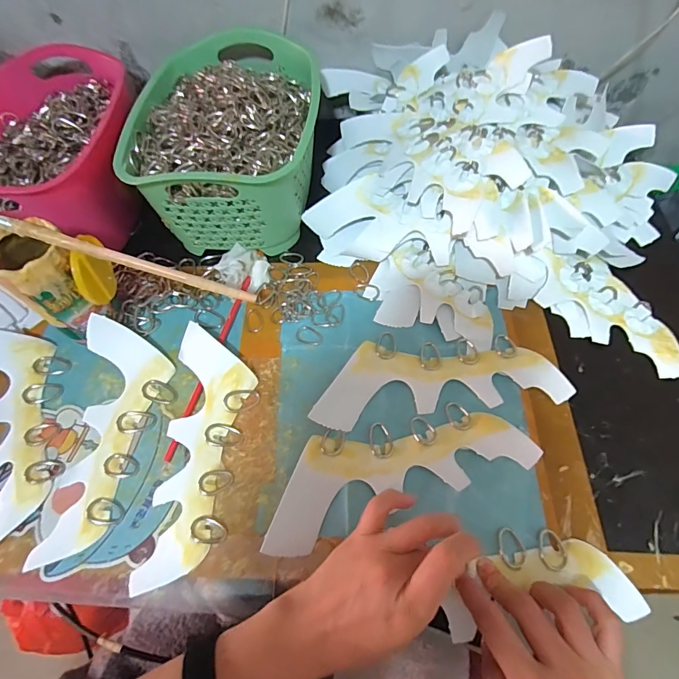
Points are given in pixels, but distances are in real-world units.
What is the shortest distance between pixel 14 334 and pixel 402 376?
40.3 cm

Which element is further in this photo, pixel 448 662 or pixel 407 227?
pixel 407 227

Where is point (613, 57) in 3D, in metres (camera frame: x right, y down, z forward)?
(0.359, -0.370, 0.543)

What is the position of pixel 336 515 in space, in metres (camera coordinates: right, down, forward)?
(-0.003, 0.148, 0.347)

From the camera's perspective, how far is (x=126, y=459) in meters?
0.378

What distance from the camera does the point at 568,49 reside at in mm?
546

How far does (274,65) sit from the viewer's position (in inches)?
20.65

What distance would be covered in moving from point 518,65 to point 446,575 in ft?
1.613

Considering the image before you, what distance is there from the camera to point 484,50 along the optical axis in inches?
21.11

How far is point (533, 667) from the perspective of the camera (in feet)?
0.823

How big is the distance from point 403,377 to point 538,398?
0.409 ft

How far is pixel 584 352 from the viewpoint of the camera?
1.330ft

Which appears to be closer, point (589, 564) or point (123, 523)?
point (589, 564)

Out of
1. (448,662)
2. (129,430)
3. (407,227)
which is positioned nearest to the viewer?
(448,662)

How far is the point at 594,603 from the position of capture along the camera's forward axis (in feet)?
0.929

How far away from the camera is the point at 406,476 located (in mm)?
356

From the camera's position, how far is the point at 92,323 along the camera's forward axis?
416 millimetres

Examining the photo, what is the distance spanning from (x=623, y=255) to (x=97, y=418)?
0.569 m

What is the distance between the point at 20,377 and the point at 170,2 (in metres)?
0.473

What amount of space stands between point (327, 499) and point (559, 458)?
20.3 centimetres

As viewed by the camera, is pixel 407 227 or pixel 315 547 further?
pixel 407 227

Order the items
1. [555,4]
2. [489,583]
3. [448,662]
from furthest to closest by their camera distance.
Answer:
[555,4] → [448,662] → [489,583]

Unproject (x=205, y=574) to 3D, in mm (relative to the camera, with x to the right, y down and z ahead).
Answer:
(-107, 188, 332)
